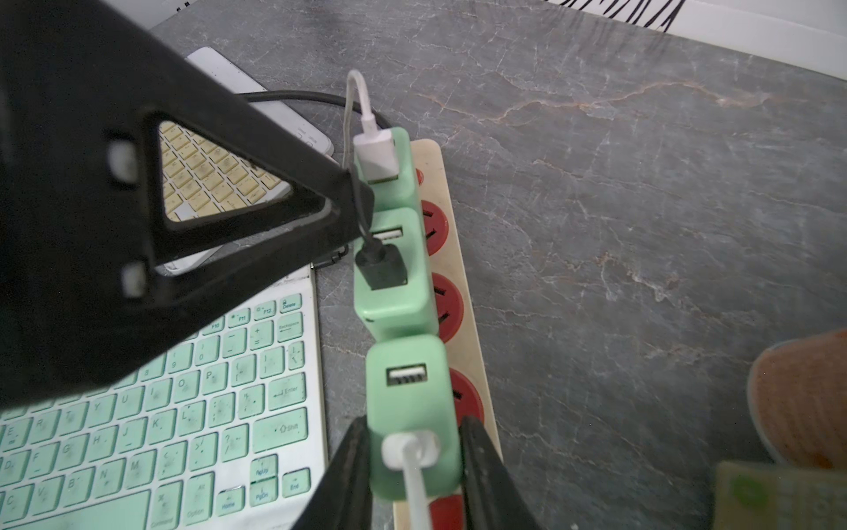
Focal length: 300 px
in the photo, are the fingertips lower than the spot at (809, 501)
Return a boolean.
false
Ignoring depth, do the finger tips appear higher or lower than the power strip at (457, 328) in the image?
lower
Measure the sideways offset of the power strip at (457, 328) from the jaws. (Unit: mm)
17 millimeters to the right
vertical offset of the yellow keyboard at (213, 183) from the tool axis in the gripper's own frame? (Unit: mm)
35 millimeters up
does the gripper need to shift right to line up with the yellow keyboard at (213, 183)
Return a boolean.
false
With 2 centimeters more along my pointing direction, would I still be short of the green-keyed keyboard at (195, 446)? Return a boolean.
true
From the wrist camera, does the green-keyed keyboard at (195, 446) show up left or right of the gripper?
left
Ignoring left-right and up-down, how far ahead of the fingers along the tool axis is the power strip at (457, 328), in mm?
41 millimeters
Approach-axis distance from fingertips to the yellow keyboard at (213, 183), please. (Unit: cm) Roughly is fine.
18 centimeters
